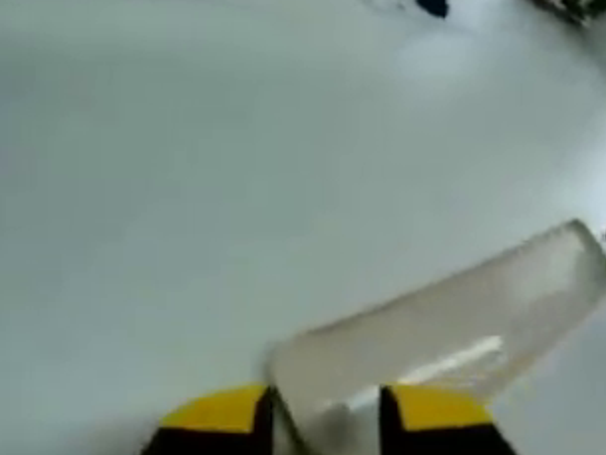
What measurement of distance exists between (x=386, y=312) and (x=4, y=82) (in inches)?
6.69

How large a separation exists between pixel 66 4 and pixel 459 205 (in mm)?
219

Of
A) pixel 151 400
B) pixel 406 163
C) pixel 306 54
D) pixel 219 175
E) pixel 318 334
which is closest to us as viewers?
pixel 151 400

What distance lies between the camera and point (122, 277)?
10.9 cm

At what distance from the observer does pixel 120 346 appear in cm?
9.9

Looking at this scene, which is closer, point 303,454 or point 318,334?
point 303,454

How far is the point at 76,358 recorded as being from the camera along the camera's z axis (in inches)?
3.64

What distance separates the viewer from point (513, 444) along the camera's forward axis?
4.68 inches

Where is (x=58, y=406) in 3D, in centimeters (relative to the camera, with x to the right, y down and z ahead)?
(-6.1, 4.5, 8.4)

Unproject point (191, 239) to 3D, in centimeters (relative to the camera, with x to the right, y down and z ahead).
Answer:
(-3.4, 0.4, 12.4)

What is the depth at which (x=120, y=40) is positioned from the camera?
162mm

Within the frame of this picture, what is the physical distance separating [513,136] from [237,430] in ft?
0.797

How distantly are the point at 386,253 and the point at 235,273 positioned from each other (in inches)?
2.22

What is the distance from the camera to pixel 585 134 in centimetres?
31.2

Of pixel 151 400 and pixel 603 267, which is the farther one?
pixel 603 267

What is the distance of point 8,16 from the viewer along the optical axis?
0.146 m

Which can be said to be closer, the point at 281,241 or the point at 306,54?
the point at 281,241

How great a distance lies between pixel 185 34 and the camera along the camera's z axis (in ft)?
0.591

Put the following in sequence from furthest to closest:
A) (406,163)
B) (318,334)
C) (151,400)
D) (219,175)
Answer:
1. (406,163)
2. (219,175)
3. (318,334)
4. (151,400)

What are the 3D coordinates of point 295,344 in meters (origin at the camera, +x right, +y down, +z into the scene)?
(-0.003, 0.034, 0.117)

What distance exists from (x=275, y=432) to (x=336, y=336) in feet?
0.115

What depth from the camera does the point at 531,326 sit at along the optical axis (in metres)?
0.153

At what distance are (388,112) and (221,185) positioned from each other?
103mm
